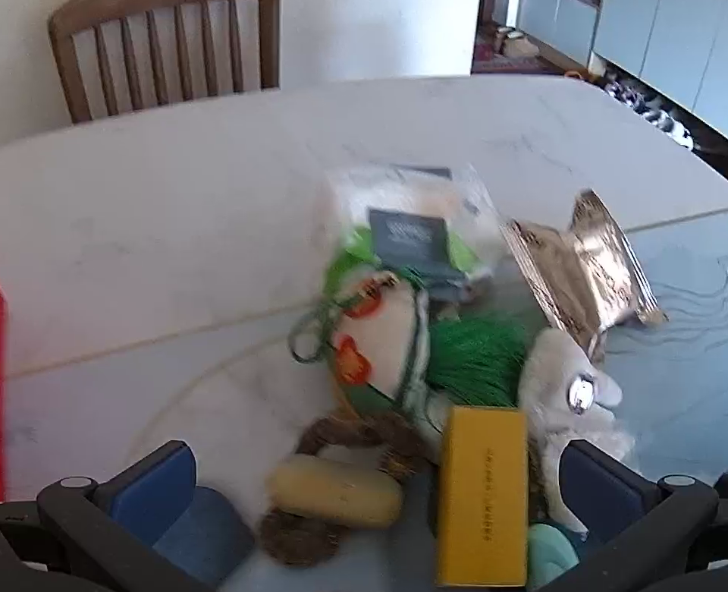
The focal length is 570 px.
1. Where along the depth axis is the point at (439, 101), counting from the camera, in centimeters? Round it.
Estimated at 53 cm.
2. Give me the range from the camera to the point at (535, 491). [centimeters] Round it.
Looks like 23 cm.
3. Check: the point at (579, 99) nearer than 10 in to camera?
no
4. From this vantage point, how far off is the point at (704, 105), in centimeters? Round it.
It's about 191 cm away.
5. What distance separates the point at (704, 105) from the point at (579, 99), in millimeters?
Roughly 1845 mm in a straight line.
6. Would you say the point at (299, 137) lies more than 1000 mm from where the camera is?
no
